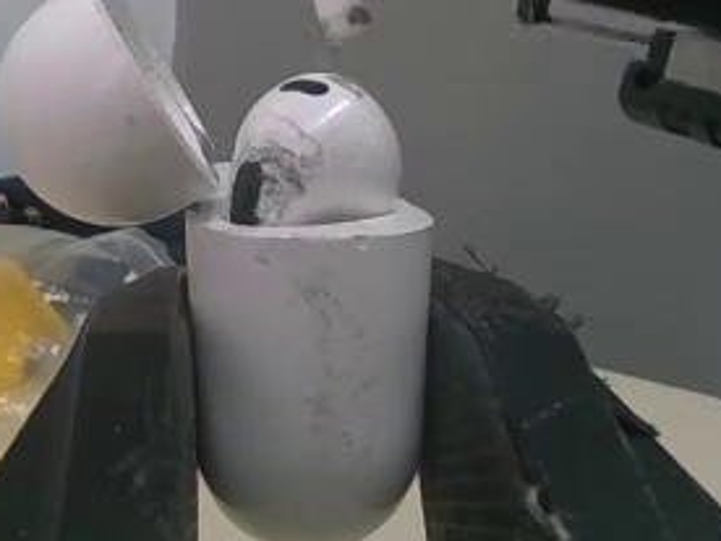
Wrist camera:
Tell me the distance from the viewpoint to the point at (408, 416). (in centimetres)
8.6 cm
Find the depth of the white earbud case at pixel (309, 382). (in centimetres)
8.1 cm
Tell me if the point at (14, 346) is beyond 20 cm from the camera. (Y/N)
Y
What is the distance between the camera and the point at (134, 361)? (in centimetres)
7.7 cm
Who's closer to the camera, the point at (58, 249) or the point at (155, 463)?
the point at (155, 463)
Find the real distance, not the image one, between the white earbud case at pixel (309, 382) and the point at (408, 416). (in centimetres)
1.0 cm
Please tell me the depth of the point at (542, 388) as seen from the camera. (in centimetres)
7.6 cm
